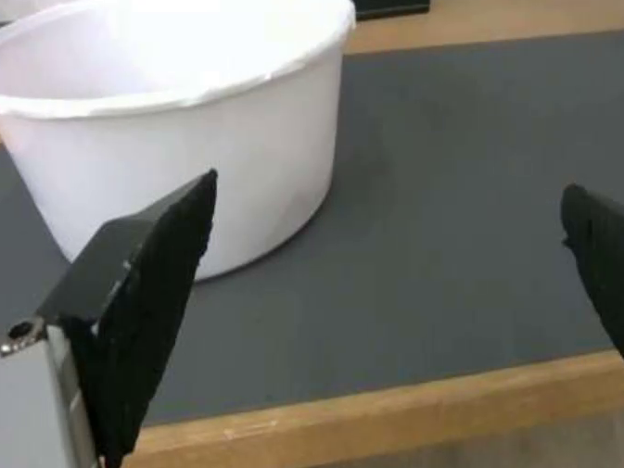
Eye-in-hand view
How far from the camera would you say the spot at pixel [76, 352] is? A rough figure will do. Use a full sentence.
Measured from the camera, the spot at pixel [76, 352] is 8 centimetres away.
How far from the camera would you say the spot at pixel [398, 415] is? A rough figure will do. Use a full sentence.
Measured from the camera, the spot at pixel [398, 415] is 20 centimetres away.
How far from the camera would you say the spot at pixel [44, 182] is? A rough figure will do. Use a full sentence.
Measured from the camera, the spot at pixel [44, 182] is 23 centimetres away.
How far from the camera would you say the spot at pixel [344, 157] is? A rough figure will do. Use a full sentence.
Measured from the camera, the spot at pixel [344, 157] is 35 centimetres away.
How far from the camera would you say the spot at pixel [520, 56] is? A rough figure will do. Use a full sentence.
Measured from the camera, the spot at pixel [520, 56] is 48 centimetres away.
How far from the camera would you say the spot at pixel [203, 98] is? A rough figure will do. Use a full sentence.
Measured from the camera, the spot at pixel [203, 98] is 19 centimetres away.
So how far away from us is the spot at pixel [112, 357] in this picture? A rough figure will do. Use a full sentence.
In camera coordinates, the spot at pixel [112, 357] has a depth of 8 centimetres.
